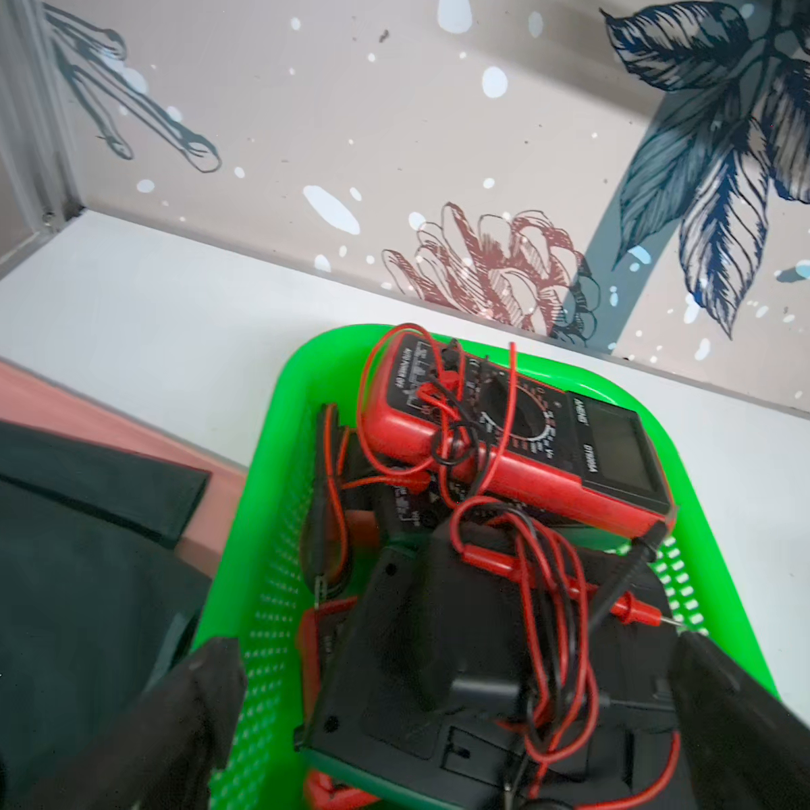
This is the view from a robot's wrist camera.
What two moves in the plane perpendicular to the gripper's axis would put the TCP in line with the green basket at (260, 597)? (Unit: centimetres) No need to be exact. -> 8 centimetres left, 7 centimetres down
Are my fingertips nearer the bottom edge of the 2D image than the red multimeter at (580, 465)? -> yes
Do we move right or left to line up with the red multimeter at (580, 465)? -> right
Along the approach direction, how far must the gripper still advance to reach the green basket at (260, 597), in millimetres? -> 75 millimetres
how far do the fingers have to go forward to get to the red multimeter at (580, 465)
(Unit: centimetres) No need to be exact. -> 15 centimetres
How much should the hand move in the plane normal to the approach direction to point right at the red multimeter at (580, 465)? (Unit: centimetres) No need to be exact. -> 7 centimetres right, 6 centimetres down
